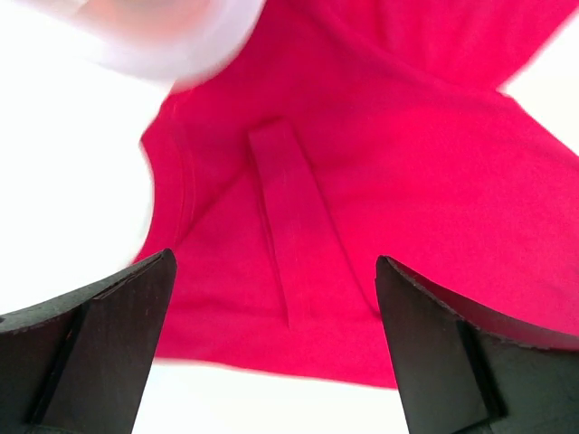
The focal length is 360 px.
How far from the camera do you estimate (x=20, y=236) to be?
0.234 m

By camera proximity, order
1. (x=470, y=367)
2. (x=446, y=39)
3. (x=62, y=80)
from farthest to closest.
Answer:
(x=446, y=39) → (x=62, y=80) → (x=470, y=367)

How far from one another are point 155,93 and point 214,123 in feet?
0.132

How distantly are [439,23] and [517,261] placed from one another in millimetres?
294

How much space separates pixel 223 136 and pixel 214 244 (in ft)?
0.283

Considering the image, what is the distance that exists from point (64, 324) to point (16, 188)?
0.630 ft

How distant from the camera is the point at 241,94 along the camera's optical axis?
0.755 ft

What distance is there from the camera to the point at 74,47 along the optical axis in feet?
0.640

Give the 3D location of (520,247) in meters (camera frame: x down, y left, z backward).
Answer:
(0.032, -0.262, -0.396)

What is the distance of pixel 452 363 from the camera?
79mm

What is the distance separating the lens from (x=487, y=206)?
1.144 feet

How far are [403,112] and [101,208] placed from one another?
0.760 ft

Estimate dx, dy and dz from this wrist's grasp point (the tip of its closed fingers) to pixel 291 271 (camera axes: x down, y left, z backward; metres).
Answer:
(0.029, -0.009, -0.167)

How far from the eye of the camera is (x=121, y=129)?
0.220 metres

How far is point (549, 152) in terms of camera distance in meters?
0.339

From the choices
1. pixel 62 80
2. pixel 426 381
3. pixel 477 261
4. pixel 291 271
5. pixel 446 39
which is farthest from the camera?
pixel 477 261

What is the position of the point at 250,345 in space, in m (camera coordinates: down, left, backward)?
(0.124, 0.037, -0.347)

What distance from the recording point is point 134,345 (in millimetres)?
111

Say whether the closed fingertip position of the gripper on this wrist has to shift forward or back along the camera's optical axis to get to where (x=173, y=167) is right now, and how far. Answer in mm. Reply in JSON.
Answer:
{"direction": "forward", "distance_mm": 91}

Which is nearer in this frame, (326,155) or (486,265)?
(326,155)

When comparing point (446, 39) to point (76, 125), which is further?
point (446, 39)

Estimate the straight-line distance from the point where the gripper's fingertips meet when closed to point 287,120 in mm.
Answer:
130

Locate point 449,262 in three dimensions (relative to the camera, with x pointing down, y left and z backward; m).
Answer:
(0.046, -0.171, -0.373)

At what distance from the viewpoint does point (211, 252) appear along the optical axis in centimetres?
28.1

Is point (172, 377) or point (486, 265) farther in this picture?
point (486, 265)

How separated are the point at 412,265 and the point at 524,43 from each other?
0.211 meters

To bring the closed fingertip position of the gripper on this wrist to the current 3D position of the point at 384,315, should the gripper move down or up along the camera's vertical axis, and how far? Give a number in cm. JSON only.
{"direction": "down", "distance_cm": 2.0}
